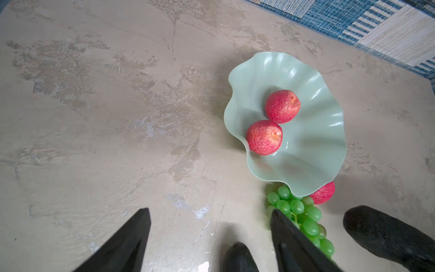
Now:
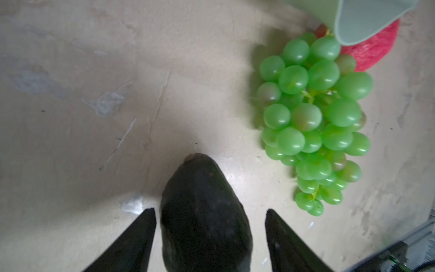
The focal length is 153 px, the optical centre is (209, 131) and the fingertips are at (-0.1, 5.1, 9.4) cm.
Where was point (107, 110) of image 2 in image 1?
[200, 215]
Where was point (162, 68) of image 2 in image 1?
[223, 196]
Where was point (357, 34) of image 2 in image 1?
[305, 191]
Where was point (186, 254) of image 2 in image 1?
out of view
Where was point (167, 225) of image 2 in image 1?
out of view
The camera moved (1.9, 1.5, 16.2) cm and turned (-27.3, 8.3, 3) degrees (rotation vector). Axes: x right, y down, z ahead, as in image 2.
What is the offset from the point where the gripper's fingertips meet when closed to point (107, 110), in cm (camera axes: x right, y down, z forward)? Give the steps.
Same point in image 1: (200, 215)
Lens distortion: small
Without the rotation = (200, 215) rotated by (27.3, -8.3, -3) degrees = (182, 136)
Shift in x = 182 − 107 = 75 px
Pixels from centre = 182 − 209 = -27 px
Depth = (focal length × move right − pixels from centre × move ahead) ÷ shift = (153 × 1.9 − (-27) × 16.2) ÷ 75 = (290.7 − (-437.4)) ÷ 75 = 728.1 ÷ 75 = 9.7 cm
Right of the camera = (x − centre x) × depth ÷ focal length = (107 − 209) × 9.7 ÷ 153 = -6.5 cm
Down from the camera = (y − centre y) × depth ÷ focal length = (110 − 131) × 9.7 ÷ 153 = -1.3 cm
From the fingertips = (right, down, depth) − fingertips = (-6.5, -1.3, 9.7) − (-0.1, 5.1, 9.4) = (-6.4, -6.4, 0.3) cm
Between the fingers? no
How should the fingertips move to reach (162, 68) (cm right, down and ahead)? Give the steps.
Same point in image 1: (223, 196)
Lens distortion: small, but non-square pixels can throw off triangulation
Depth by eye ≈ 10.8 cm
Right of the camera ≈ -3.3 cm
Down from the camera ≈ -4.2 cm
From the fingertips = (right, down, depth) − fingertips = (-3.3, -4.2, 10.8) − (-0.1, 5.1, 9.4) = (-3.2, -9.3, 1.4) cm
Between the fingers? no
